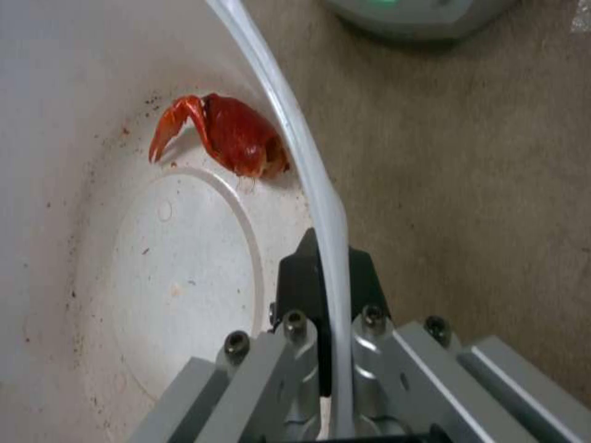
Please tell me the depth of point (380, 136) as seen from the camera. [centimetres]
75.2 cm

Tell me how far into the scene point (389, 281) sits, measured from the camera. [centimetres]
74.1 cm

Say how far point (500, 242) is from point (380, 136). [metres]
0.318 m

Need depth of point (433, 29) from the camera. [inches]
22.9 in

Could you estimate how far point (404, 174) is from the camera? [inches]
28.6 in

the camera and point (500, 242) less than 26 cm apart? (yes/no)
no

